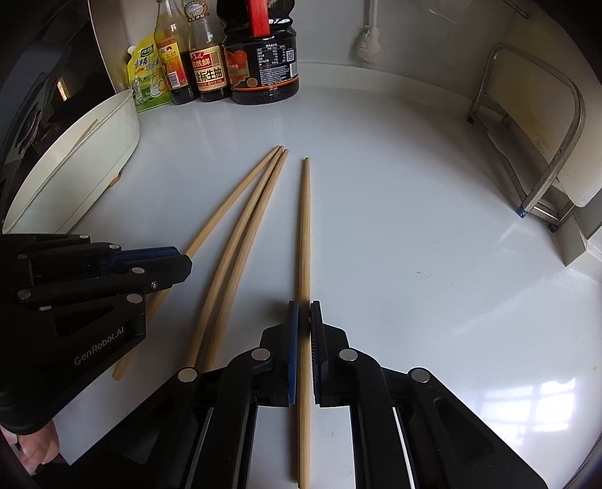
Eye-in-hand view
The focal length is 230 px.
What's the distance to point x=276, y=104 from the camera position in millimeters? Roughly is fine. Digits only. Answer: 265
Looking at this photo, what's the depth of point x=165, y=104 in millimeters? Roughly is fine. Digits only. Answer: 329
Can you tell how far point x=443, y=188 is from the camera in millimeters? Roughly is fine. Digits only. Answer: 180
